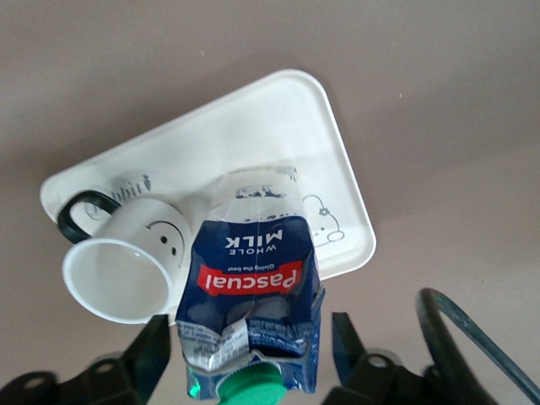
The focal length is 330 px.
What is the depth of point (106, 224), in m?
0.278
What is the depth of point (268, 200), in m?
0.221
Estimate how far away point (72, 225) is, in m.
0.259
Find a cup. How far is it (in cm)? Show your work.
Location: (121, 270)
Edge pixels: (111, 319), (127, 201)
Size in pixels = sqrt((127 - 111)^2 + (319 - 201)^2) = 119 px
Real size: about 10.7 cm
Distance from the camera = focal length * real size / size in pixels = 330 * 10.7 / 119 = 29.7 cm
